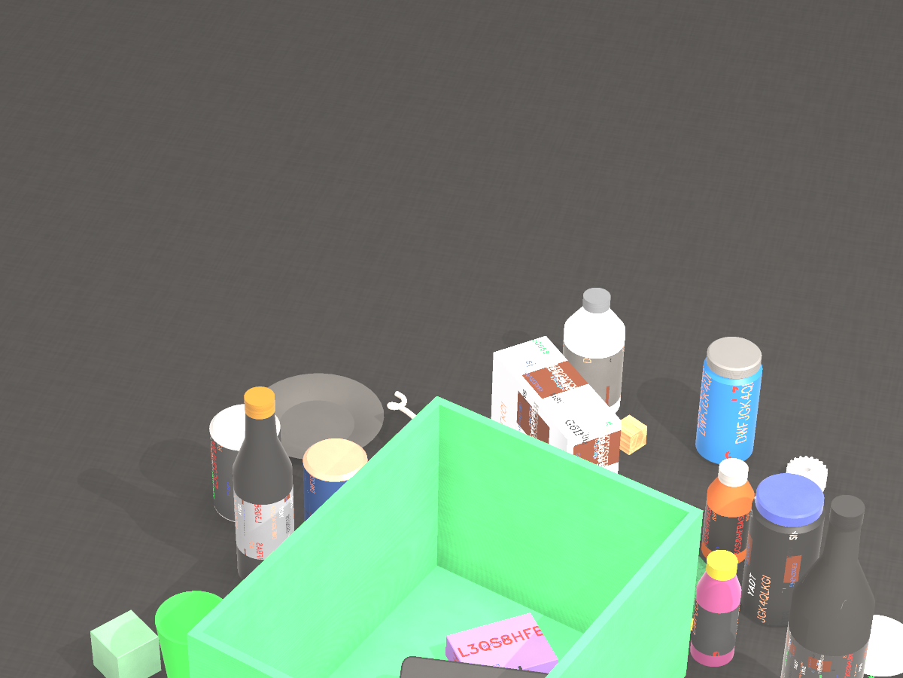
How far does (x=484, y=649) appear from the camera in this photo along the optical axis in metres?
2.440

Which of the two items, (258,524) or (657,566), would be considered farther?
(258,524)

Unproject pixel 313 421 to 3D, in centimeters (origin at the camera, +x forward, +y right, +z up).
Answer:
(275.3, -15.4, -9.2)

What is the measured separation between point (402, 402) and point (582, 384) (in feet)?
1.132

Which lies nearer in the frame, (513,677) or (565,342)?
(513,677)

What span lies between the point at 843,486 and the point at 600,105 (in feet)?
2.584

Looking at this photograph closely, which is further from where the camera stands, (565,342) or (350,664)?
(565,342)

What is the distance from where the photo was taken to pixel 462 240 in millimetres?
3034

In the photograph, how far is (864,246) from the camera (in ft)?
9.964

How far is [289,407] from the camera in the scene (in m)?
2.770

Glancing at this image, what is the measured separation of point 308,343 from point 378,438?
18.8cm

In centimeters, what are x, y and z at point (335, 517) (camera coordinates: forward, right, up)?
(233.4, -10.9, -16.8)

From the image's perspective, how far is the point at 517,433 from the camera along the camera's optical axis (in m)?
2.408

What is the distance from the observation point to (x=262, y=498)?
8.111 feet

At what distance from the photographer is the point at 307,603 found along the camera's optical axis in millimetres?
2348

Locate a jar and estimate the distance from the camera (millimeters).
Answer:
[729,400], 2648 millimeters

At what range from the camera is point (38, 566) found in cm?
256.8

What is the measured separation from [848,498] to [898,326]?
730mm

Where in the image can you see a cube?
(126, 648)
